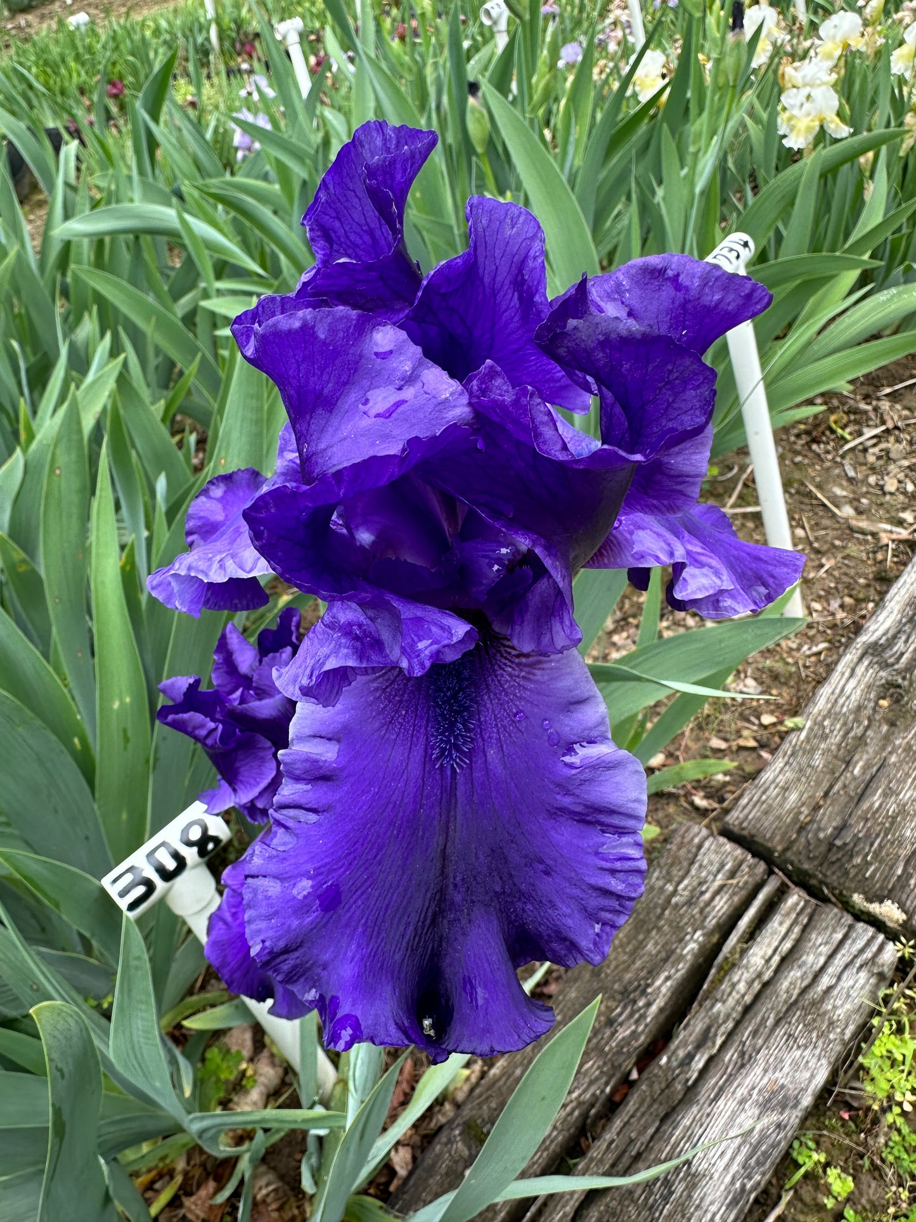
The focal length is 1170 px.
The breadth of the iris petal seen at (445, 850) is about 7.6 cm.
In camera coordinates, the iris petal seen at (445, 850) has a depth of 22.9 cm.
